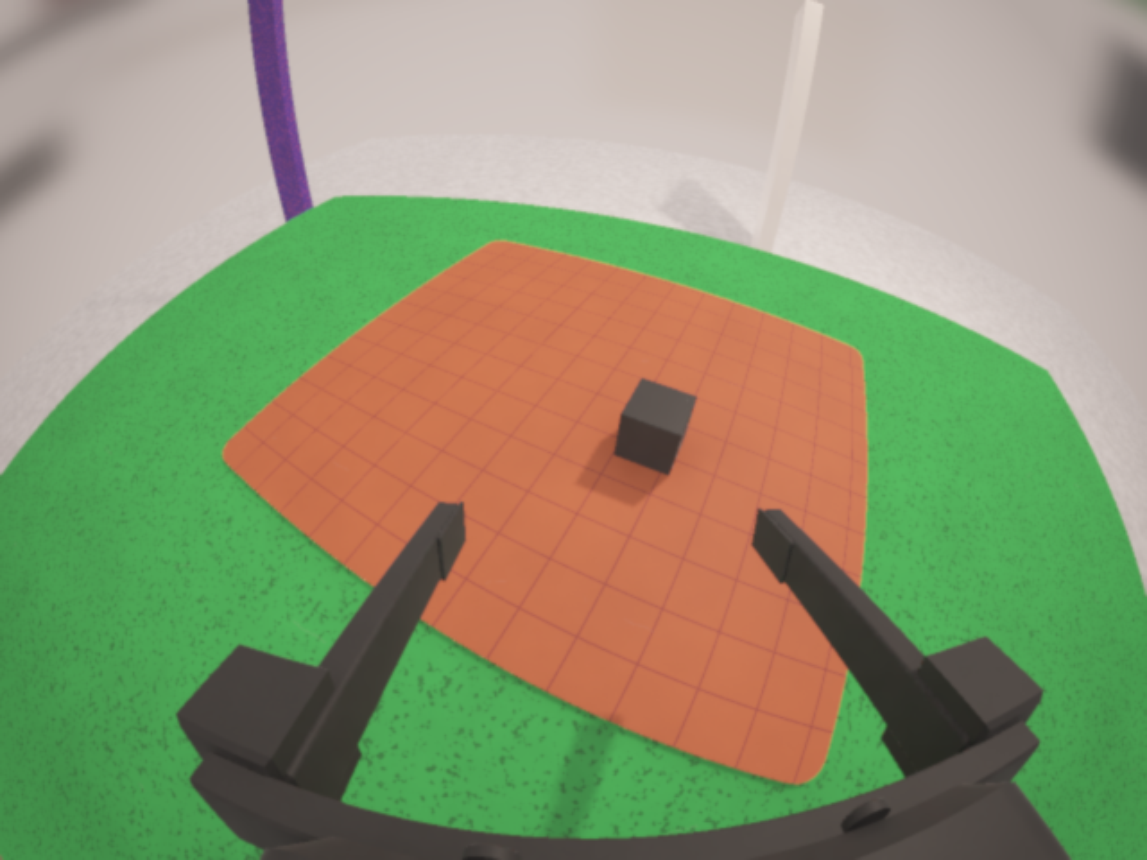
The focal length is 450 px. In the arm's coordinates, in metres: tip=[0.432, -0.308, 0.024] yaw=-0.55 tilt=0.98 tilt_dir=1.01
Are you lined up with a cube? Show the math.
Cube: at (655, 425)
Going straight down, the gripper lands at: (595, 607)
Error right in the picture ≈ 0.024 m
Error up in the picture ≈ 0.071 m
Picture right, in the arm's axes = (cos(yaw), sin(yaw)) = (cos(-0.55), sin(-0.55)) = (0.853, -0.523)
Picture up, in the arm's axes = (-sin(yaw), cos(yaw)) = (0.523, 0.853)
Move = error right · picture right + error up · picture up = 0.024 · (0.853, -0.523) + 0.071 · (0.523, 0.853) = (0.058, 0.048) m
Goal = tip + move = (0.432, -0.308) + (0.058, 0.048) = (0.490, -0.260) m
Distance to move = √(0.058² + 0.048²) = 0.075 m
Lined up (within 0.02 m)? 0.075 ≥ 0.02, so no
